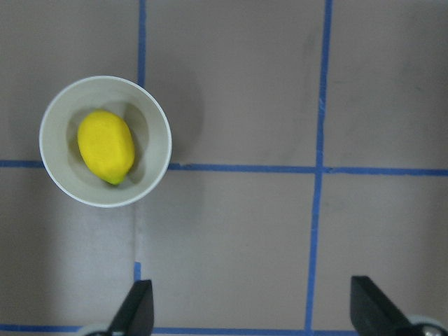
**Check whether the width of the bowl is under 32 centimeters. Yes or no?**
Yes.

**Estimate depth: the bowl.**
40.5 centimeters.

